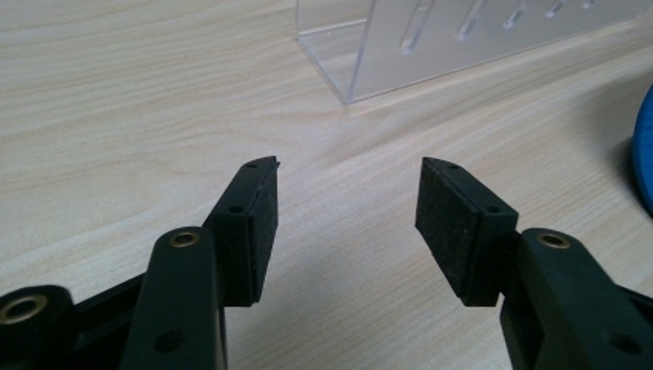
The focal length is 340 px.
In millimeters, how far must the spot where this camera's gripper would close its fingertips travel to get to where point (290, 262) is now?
44

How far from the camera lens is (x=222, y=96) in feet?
0.584

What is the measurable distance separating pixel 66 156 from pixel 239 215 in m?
0.121

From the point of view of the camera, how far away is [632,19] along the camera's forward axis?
0.927 feet

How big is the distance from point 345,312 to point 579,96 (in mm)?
215

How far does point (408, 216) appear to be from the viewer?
0.154 metres

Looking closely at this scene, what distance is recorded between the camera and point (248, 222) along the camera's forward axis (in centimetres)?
7.4

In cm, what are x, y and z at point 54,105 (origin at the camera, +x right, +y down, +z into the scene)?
(-13.1, -3.8, 16.0)

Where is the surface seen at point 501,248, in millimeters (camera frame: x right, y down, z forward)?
(40, 15, 77)

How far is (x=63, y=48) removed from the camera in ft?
0.592

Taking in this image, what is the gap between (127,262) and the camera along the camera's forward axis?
0.413ft

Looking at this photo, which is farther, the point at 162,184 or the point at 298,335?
the point at 162,184

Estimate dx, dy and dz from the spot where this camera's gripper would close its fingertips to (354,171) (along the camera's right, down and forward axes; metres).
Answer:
(0.004, -0.008, 0.052)

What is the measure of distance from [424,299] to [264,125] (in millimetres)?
111

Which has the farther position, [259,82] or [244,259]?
[259,82]

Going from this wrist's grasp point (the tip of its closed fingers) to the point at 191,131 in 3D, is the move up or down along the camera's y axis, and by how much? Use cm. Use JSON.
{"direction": "up", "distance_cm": 2.8}

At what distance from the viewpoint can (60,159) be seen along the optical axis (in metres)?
0.145

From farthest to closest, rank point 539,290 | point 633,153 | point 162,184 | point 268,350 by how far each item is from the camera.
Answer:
point 633,153
point 162,184
point 268,350
point 539,290

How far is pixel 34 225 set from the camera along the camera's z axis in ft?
0.422

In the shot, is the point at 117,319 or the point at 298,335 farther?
the point at 298,335

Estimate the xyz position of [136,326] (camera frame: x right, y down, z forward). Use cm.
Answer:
(-2.9, 2.1, 5.0)

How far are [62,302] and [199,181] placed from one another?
0.313 ft

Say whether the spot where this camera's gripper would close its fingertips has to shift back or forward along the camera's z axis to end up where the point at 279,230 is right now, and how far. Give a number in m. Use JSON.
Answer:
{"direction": "forward", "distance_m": 0.030}

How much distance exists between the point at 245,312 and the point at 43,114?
5.31 inches

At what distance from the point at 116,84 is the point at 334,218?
5.26 inches

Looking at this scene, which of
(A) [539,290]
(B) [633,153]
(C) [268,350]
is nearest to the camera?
(A) [539,290]

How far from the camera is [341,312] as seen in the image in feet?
0.415
